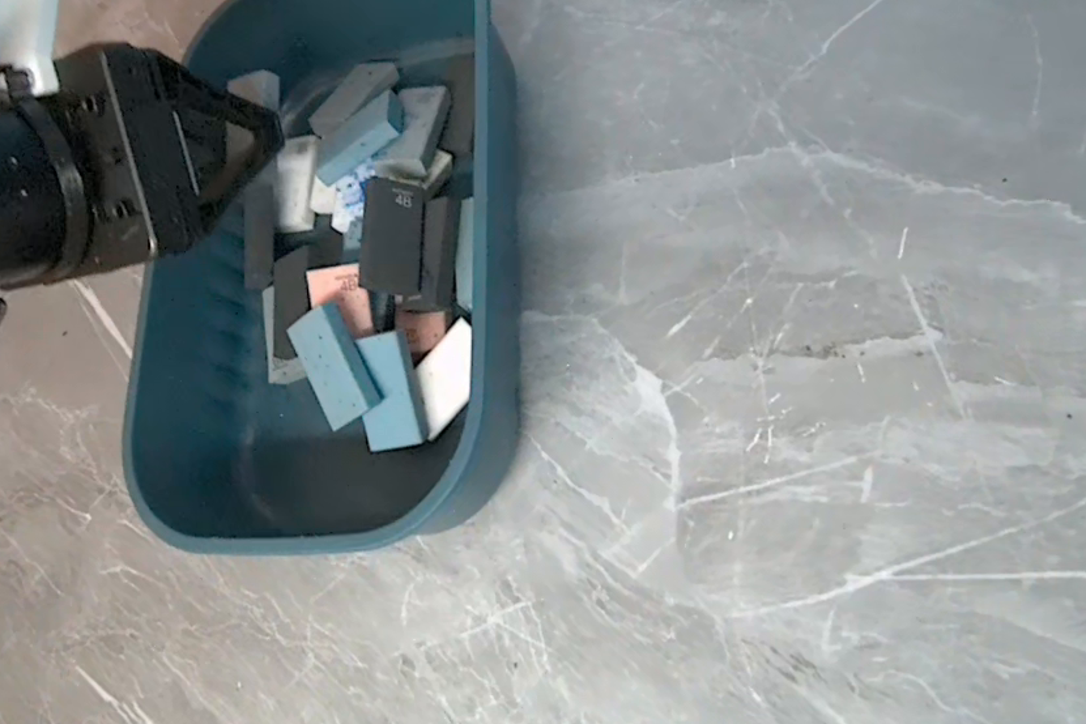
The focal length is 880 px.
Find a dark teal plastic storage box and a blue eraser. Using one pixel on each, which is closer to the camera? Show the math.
Dark teal plastic storage box: pixel (246, 480), depth: about 40.3 cm
Blue eraser: pixel (341, 382), depth: about 35.4 cm
Compare the depths: 35.4 < 40.3
Closer to the camera: blue eraser
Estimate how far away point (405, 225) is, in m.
0.37
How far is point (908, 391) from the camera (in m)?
0.31
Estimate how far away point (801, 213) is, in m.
0.34
